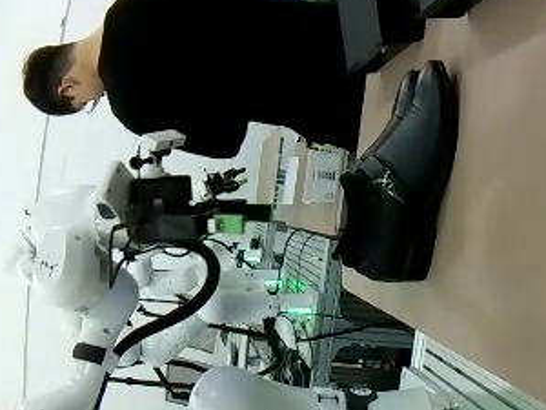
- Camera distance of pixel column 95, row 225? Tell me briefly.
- In camera coordinates, pixel column 95, row 225 has a depth of 0.848 metres.
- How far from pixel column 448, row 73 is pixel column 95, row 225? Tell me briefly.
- A string stretched from pixel column 95, row 225 to pixel column 448, row 73 would measure 0.489 metres.
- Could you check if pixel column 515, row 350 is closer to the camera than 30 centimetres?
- no
